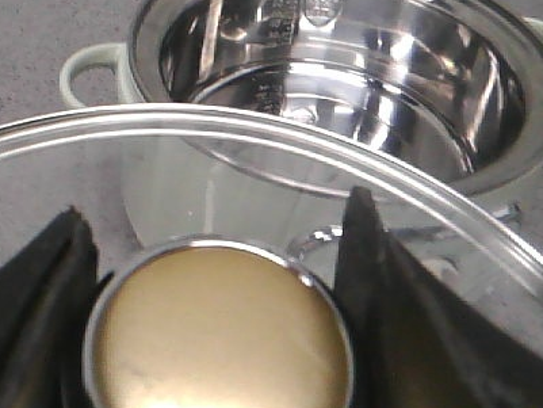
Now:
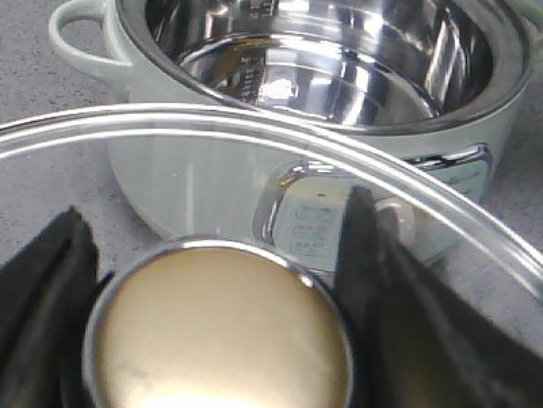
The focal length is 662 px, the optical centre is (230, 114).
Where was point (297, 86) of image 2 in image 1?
[317, 116]
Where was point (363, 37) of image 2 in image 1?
[389, 66]
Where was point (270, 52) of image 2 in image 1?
[289, 81]
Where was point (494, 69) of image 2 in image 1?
[527, 118]
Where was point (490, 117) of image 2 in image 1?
[523, 178]
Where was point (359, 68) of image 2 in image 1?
[384, 98]
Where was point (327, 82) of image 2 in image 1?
[348, 112]
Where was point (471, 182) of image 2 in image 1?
hidden
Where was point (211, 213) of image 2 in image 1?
hidden
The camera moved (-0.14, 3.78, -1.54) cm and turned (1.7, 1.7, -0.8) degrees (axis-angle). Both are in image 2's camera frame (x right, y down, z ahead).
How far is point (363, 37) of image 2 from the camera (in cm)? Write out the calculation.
Match in image 1: (389, 66)
Lens distortion: small
Corrected for the turn = (389, 66) rotated by (-1.7, -1.7, 0.8) degrees = (369, 88)
Shift in y = 88 - 37 = 51 px
Pixels from centre = 88 - 114 = -26 px
Depth = (focal length * move down - pixels from centre * move ahead) / shift = (662 * 3.78 - (-26) * (-1.54)) / 51 = (2502.36 - 40.04) / 51 = 2462.32 / 51 = 48.3 cm
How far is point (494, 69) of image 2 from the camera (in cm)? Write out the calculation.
Match in image 1: (527, 118)
Lens distortion: small
Corrected for the turn = (527, 118) rotated by (-1.7, -1.7, 0.8) degrees = (504, 141)
Shift in y = 141 - 69 = 72 px
Pixels from centre = 141 - 114 = 27 px
Depth = (focal length * move down - pixels from centre * move ahead) / shift = (662 * 3.78 - 27 * (-1.54)) / 72 = (2502.36 - (-41.58)) / 72 = 2543.94 / 72 = 35.3 cm
